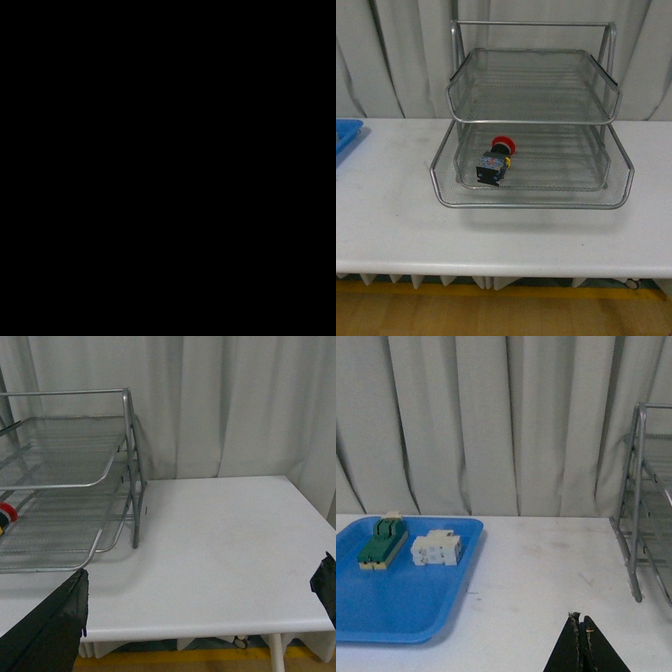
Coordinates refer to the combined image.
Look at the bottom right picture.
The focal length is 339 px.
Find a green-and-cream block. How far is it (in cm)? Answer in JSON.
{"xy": [384, 542], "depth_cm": 59.7}
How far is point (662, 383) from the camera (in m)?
0.590
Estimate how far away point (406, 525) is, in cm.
67.5
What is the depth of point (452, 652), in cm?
42.8
